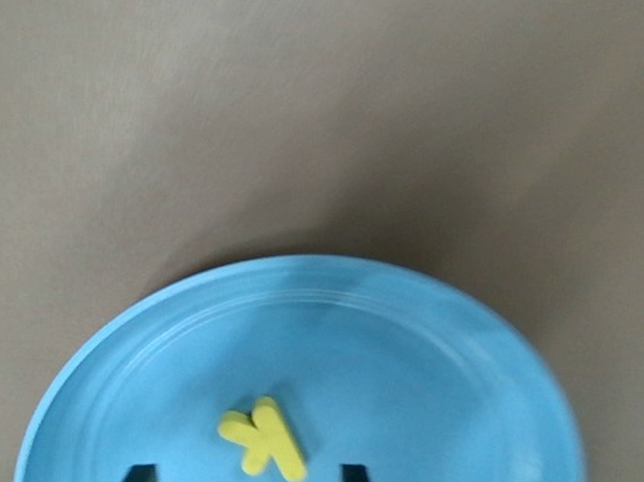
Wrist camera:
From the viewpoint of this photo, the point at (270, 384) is 19.7 centimetres away.
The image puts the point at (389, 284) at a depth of 17.8 centimetres.
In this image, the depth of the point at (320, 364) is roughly 19.7 centimetres.
